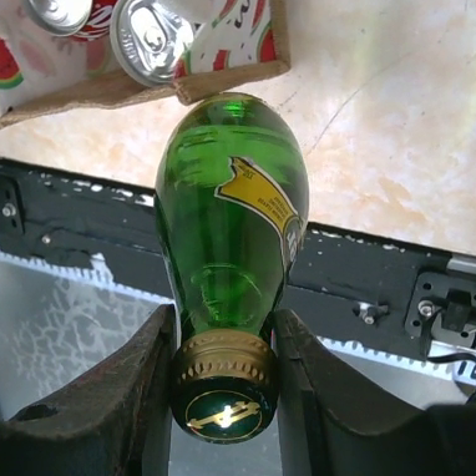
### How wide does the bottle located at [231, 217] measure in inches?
1.5 inches.

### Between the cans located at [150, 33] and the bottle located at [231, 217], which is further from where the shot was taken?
The cans.

